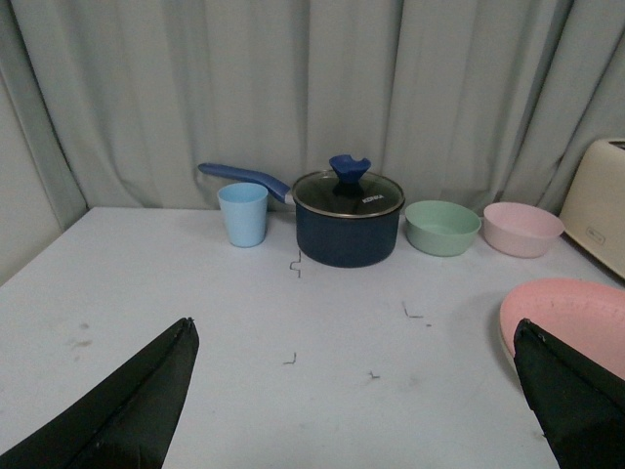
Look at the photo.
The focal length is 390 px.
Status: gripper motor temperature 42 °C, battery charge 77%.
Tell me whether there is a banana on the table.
No, there isn't.

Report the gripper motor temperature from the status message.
The gripper motor temperature is 42 °C.

What's the z-distance of the pink plate at (x=571, y=319) from the camera, in millimetres? Roughly is fine. Digits only.
476

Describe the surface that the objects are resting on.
The objects are on a white tabletop with a few small dark marks.

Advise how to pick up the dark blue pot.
Grip it by its long handle.

